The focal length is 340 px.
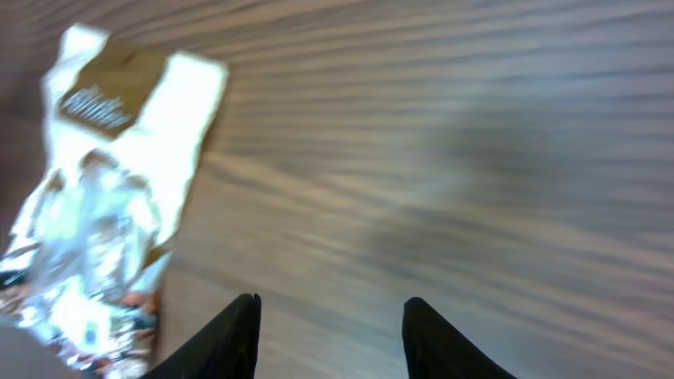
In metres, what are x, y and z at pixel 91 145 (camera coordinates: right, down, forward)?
(-0.150, -0.026, 0.209)

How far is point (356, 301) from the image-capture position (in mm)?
176

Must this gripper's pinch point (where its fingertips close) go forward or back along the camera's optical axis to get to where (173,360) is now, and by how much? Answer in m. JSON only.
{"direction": "back", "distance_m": 0.035}

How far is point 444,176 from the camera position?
15.4 centimetres

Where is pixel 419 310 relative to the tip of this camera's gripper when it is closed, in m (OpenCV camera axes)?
(0.021, -0.006, -0.013)

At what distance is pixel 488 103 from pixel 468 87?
0.011 m

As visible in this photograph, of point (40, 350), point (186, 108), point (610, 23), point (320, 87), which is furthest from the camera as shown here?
point (40, 350)

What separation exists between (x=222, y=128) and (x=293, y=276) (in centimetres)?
9.5

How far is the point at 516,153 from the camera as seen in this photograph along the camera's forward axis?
142mm

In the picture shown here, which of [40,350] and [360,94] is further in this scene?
[40,350]

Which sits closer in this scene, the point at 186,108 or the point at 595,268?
the point at 595,268

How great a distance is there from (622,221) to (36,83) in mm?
390

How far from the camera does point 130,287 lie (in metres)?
0.221

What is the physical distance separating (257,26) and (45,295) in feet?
0.765

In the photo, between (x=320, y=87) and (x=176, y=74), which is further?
(x=176, y=74)

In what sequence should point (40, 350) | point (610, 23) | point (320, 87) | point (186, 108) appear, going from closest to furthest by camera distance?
point (610, 23)
point (320, 87)
point (186, 108)
point (40, 350)

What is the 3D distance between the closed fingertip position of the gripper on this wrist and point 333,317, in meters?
0.094

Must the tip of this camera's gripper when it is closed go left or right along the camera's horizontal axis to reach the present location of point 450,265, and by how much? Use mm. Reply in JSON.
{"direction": "right", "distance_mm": 53}

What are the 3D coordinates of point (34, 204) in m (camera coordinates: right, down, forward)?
(-0.223, 0.012, 0.252)

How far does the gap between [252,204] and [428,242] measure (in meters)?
0.100

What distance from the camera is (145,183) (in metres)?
0.208

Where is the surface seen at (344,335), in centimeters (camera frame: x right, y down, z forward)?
(0.6, 7.8, 18.0)

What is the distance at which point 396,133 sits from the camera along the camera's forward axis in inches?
6.35

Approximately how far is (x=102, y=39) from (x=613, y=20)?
0.949 ft

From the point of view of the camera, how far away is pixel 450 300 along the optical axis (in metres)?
0.157

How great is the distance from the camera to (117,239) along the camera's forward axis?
0.219 meters

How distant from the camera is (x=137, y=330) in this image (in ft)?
0.735
